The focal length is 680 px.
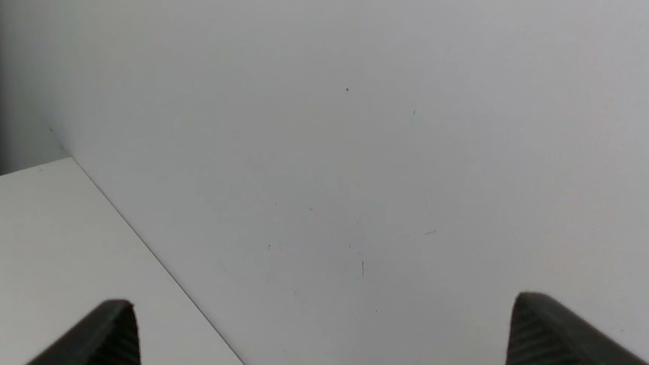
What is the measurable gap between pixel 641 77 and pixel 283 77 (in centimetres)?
28.0

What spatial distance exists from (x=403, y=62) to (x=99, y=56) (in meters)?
0.46

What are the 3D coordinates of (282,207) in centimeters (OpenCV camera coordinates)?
(-3.7, 2.2, 59.9)

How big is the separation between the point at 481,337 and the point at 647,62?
218mm

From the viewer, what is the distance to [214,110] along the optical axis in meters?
0.64

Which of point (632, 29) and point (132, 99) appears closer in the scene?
point (632, 29)

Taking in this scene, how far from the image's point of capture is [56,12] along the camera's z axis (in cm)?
83.2

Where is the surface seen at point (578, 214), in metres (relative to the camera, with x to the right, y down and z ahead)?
(0.143, 0.018, 0.392)

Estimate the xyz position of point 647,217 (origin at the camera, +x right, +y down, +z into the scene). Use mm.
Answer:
(168, 18, 363)

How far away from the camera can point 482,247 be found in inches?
17.69

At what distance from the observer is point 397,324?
534 mm

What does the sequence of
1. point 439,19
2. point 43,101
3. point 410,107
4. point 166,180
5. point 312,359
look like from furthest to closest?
point 43,101 → point 166,180 → point 312,359 → point 410,107 → point 439,19

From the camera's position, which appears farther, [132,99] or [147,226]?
[147,226]

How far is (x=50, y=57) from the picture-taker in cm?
88.4

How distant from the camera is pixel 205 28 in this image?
1.991 ft

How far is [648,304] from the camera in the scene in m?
0.38

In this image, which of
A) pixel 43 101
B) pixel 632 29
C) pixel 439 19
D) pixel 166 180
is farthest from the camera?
pixel 43 101

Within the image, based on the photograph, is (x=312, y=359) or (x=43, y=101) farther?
(x=43, y=101)

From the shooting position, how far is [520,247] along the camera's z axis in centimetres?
42.7

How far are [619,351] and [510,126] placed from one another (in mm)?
322

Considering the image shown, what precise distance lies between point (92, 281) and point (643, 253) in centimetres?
59.0

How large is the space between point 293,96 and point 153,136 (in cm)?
25.5

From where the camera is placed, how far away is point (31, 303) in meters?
0.72
